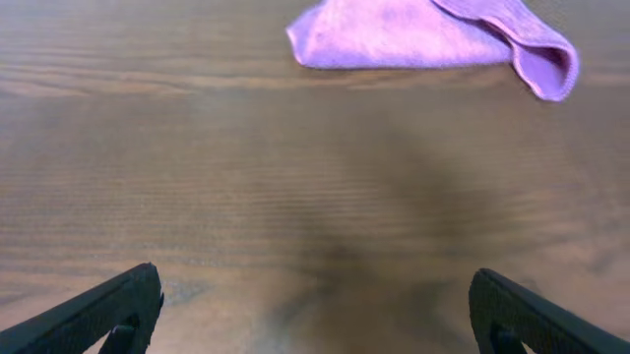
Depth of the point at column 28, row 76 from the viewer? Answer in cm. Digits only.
31.1
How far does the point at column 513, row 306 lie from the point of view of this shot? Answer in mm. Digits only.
75
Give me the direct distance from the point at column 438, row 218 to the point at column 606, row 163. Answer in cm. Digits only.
15.6
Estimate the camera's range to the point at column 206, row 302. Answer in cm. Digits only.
20.3
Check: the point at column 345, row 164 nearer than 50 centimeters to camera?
Yes.
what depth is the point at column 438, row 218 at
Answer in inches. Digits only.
9.2
